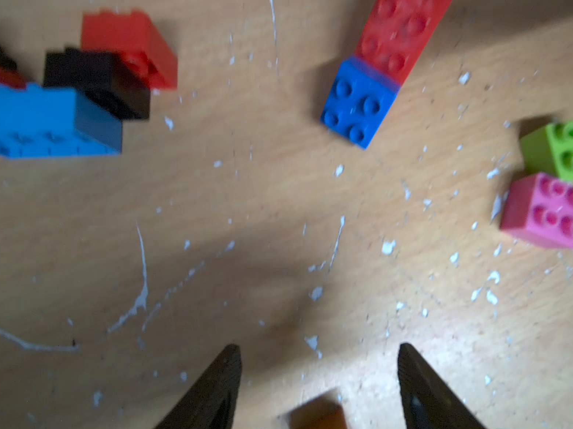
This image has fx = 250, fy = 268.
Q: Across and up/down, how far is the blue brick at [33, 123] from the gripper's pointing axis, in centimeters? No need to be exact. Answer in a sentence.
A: In gripper coordinates, pointing the fingers straight at the blue brick at [33, 123] calls for a shift of 13 centimeters to the left and 7 centimeters up.
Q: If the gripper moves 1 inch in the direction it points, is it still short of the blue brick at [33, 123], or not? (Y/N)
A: Y
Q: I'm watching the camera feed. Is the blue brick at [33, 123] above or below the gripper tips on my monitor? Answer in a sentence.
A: In the picture, the blue brick at [33, 123] is above the gripper tips.
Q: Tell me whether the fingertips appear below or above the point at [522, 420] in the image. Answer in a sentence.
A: In the image, the fingertips are above the point at [522, 420].
